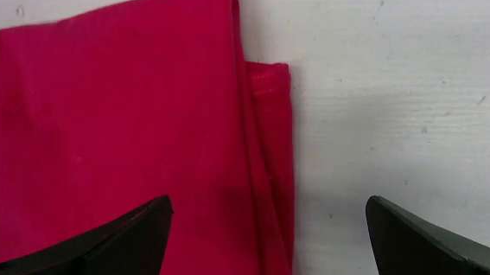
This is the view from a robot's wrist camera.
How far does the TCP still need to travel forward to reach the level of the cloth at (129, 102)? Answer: 7.6 centimetres more.
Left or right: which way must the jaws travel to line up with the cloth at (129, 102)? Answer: Left!
